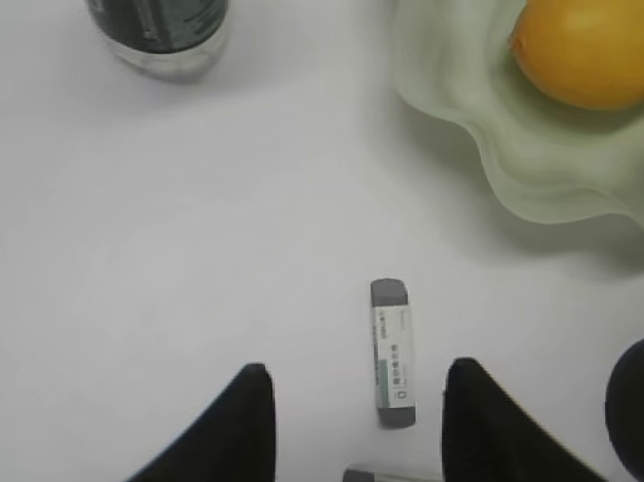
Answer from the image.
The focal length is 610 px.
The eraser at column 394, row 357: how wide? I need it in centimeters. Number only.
1.6
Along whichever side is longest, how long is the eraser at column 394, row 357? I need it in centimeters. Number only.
6.5
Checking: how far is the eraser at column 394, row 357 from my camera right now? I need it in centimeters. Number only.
26.5
